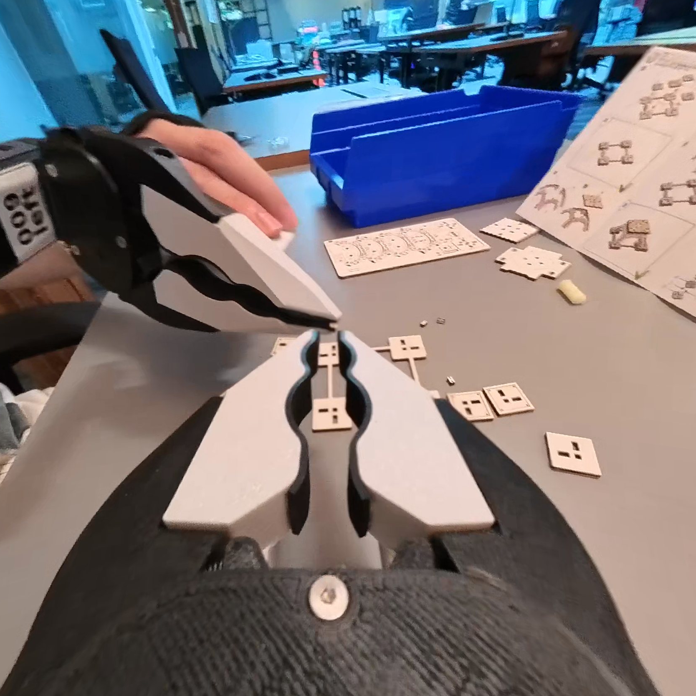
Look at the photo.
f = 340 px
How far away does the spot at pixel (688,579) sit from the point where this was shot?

14.6 cm

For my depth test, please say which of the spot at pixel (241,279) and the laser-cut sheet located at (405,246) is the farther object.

the laser-cut sheet located at (405,246)

